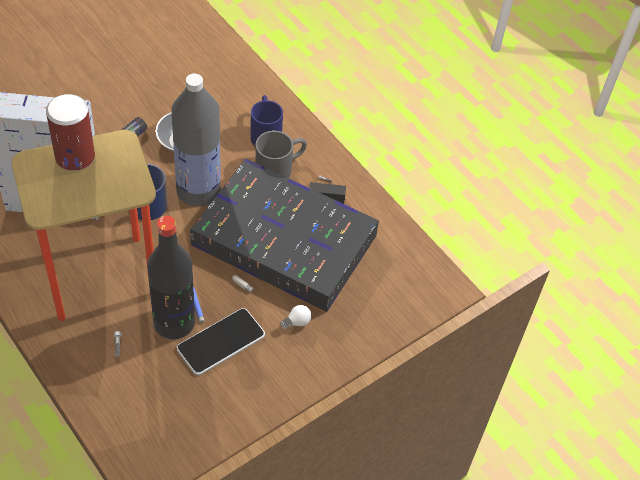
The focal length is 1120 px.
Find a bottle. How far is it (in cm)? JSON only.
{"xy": [171, 284], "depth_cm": 188.3}
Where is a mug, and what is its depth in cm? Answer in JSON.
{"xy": [277, 151], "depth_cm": 228.1}
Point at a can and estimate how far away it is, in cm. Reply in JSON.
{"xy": [70, 132], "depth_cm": 177.9}
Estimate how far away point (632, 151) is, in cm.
323.9
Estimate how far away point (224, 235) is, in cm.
210.7
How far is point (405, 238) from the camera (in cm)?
219.5
